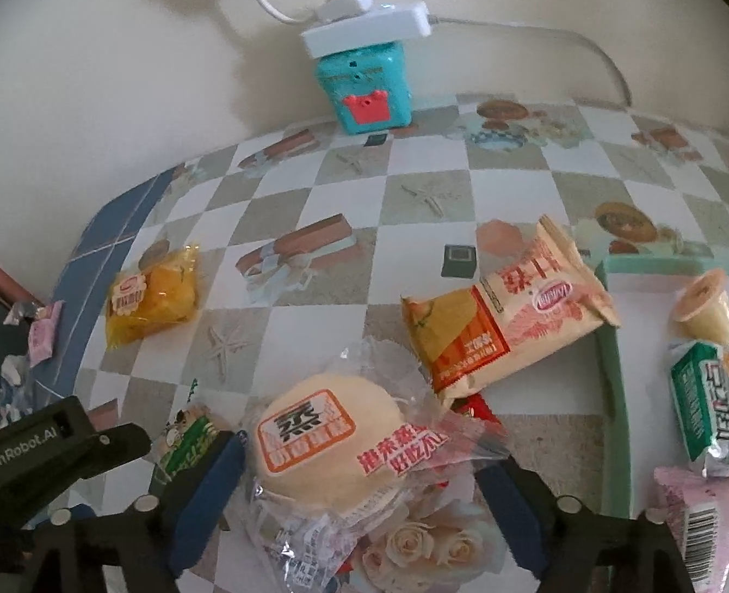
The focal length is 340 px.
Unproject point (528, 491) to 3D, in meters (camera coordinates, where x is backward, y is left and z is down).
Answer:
(-0.070, -0.045, 0.050)

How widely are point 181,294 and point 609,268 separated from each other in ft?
0.918

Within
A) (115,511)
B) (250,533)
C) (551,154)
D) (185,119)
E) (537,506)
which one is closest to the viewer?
(537,506)

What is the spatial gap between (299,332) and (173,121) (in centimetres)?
40.1

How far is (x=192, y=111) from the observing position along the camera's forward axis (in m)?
0.365

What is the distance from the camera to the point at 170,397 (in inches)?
8.01

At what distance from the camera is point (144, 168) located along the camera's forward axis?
44.3 centimetres

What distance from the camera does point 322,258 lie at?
0.230 m

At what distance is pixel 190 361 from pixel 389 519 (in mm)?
172

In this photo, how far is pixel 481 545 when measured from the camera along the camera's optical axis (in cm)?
11.3

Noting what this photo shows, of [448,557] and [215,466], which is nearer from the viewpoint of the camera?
[215,466]

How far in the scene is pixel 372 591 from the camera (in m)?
0.111

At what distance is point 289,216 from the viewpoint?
0.267 meters

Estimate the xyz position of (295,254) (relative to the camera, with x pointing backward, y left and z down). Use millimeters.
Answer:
(-241, 50, -32)

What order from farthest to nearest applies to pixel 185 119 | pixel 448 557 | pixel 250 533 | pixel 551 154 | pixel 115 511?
pixel 185 119, pixel 551 154, pixel 115 511, pixel 250 533, pixel 448 557

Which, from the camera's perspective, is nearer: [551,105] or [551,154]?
[551,154]

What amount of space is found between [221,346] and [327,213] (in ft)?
0.417

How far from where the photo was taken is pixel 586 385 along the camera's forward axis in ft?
0.453

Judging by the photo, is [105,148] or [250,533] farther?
[105,148]

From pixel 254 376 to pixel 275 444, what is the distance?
4.01 inches

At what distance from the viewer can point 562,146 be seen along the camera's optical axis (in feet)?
0.781

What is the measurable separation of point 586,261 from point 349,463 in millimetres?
182

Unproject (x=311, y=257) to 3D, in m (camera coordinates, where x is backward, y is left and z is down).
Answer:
(-0.234, 0.037, -0.028)
